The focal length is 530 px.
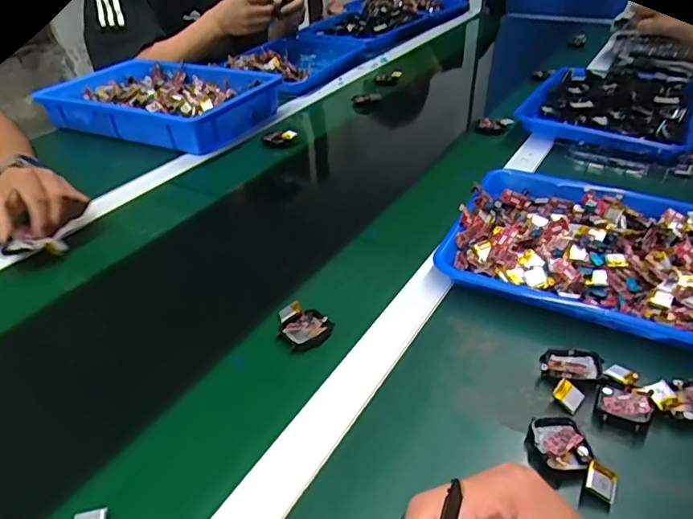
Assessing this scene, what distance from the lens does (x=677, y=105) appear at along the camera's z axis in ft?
2.712

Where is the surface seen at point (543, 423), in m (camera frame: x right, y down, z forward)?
(0.146, 0.122, 0.393)

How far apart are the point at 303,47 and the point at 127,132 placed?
0.653m

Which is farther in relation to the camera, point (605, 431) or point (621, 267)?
point (621, 267)

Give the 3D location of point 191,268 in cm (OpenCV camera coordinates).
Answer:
(-29.2, 1.7, 99.6)

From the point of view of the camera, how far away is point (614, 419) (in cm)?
39.7

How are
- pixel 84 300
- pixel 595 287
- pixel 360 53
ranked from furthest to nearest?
pixel 360 53, pixel 84 300, pixel 595 287

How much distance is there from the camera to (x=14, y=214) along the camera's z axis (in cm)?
61.0

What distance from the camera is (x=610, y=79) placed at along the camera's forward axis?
2.902 feet

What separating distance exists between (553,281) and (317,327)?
225mm

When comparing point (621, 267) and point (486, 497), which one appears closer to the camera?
point (486, 497)

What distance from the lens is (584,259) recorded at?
53.6cm

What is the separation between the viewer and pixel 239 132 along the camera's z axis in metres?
0.864

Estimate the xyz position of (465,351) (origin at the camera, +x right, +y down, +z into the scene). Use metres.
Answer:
(0.105, 0.082, 0.470)

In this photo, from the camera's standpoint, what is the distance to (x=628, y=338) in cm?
47.5

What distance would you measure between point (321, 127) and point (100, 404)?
1856 mm

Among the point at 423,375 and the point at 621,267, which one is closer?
the point at 423,375

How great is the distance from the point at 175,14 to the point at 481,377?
3.825 ft

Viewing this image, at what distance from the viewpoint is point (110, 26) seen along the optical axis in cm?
111.6

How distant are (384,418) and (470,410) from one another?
0.069 metres

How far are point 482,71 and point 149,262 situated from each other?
1.314m

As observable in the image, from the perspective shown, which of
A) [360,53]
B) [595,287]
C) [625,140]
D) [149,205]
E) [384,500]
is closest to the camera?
[384,500]

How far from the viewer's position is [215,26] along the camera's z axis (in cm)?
108.6
